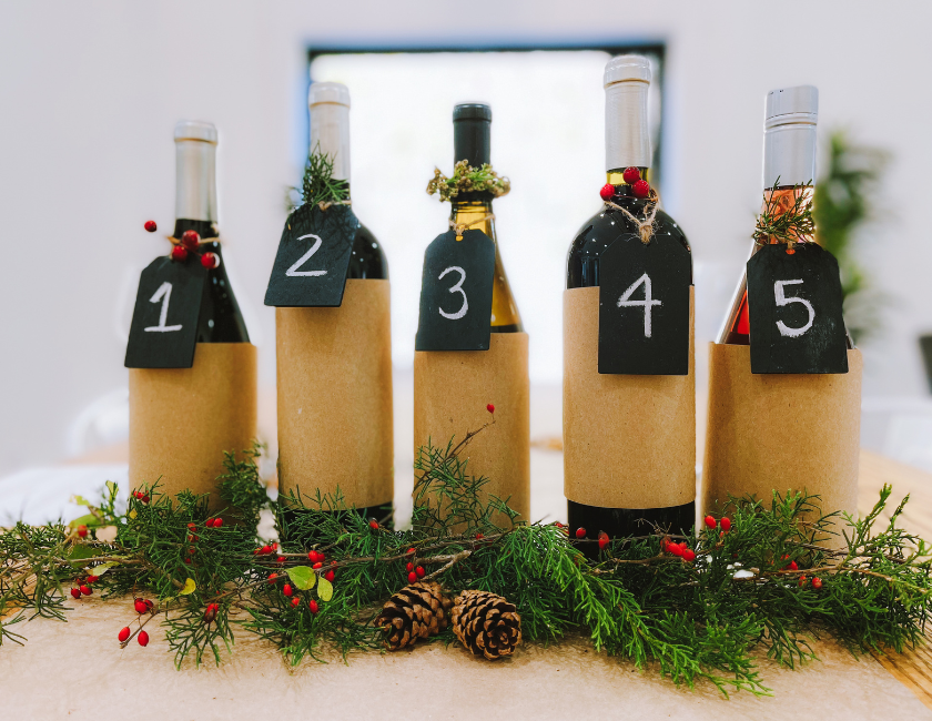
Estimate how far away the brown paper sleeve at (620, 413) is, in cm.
43.6
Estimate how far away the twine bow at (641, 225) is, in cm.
43.0
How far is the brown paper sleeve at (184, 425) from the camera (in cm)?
52.0
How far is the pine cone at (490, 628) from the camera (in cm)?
36.5
